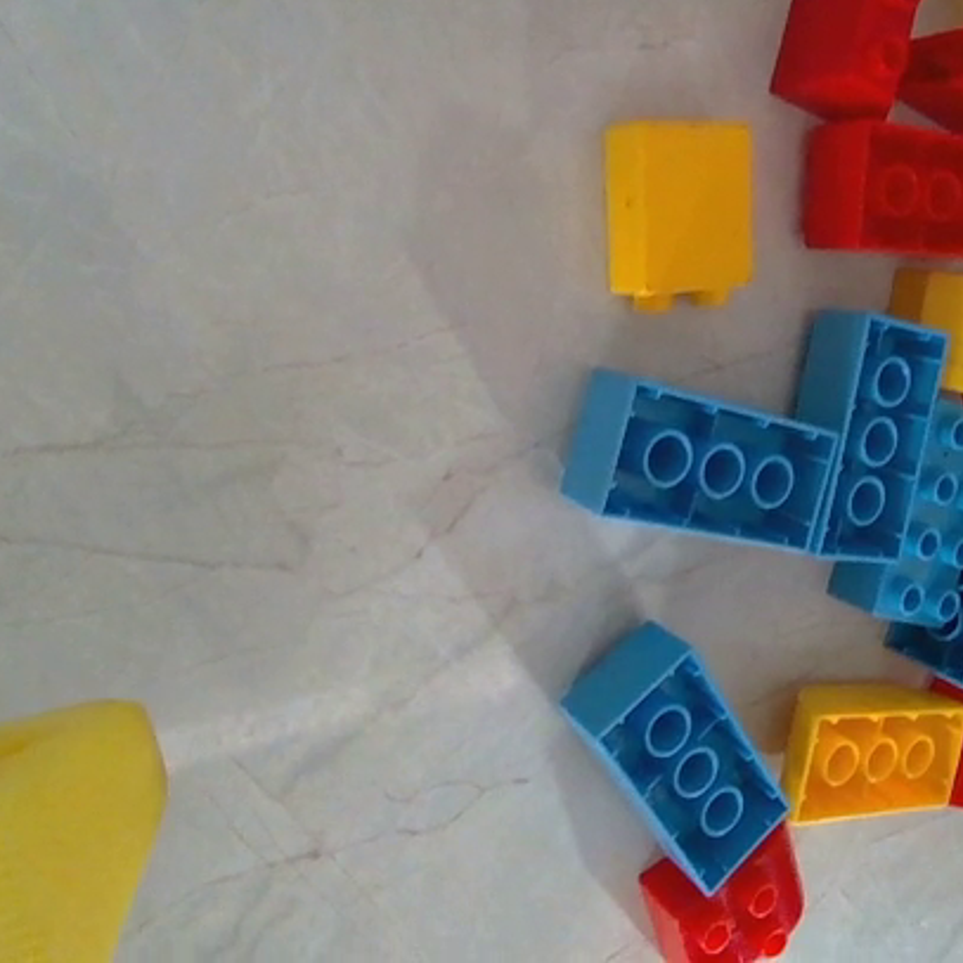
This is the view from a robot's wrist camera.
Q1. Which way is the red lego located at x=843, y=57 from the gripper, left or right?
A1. right

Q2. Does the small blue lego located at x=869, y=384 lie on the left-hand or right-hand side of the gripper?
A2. right

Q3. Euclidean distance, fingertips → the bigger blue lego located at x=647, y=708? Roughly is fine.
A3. 134 mm

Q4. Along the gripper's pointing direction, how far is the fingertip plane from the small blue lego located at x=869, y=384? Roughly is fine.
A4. 148 mm

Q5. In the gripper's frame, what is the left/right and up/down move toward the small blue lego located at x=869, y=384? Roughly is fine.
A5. right by 65 mm and down by 29 mm

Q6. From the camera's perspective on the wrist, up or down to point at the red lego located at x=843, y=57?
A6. up

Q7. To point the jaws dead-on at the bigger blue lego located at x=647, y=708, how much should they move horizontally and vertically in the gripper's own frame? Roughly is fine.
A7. right by 7 mm and down by 91 mm

